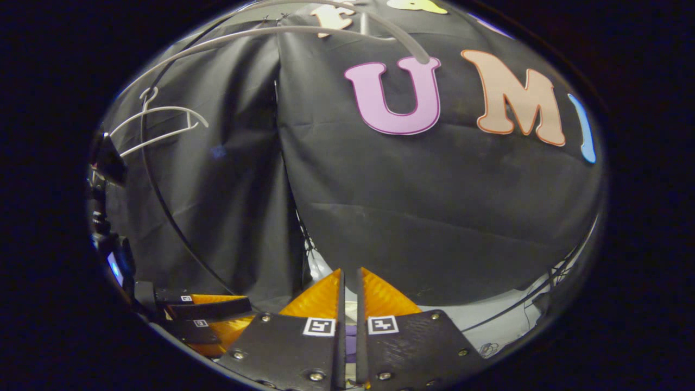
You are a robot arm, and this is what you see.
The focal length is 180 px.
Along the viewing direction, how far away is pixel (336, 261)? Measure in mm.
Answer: roughly 837 mm
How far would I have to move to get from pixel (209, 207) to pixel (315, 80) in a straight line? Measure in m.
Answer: roughly 0.676 m
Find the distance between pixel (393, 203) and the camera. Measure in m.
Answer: roughly 0.558 m
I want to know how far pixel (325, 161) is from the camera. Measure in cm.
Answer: roughly 60.9 cm
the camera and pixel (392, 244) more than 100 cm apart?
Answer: no
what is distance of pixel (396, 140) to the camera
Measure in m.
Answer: roughly 0.467 m
